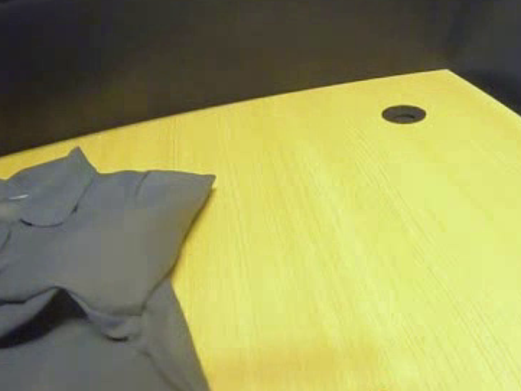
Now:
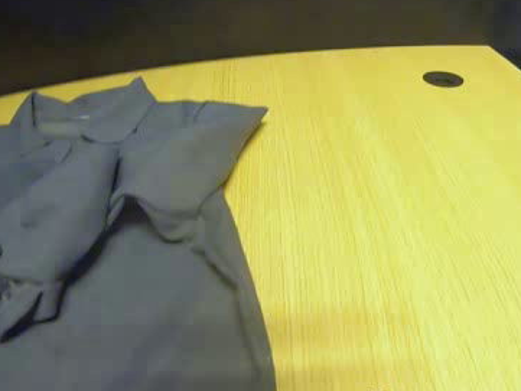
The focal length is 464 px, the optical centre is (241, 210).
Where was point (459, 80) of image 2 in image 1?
[421, 112]
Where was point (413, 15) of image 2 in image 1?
[364, 46]
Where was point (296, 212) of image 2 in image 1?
[256, 294]
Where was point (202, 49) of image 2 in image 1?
[142, 106]
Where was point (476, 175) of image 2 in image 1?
[458, 223]
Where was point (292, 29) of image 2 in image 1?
[235, 75]
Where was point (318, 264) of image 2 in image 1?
[287, 357]
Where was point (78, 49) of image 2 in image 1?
[12, 117]
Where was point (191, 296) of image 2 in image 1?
out of view
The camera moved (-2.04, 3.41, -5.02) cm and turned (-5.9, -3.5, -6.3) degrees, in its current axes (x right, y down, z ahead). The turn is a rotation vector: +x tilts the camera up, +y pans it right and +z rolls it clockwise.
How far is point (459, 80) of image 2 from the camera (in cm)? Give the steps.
In image 1: (421, 112)
Lens distortion: too large to triangulate
Depth by eye ≈ 55.8 cm
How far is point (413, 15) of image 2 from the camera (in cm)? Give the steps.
In image 1: (364, 46)
Lens distortion: too large to triangulate
Depth by eye ≈ 60.9 cm
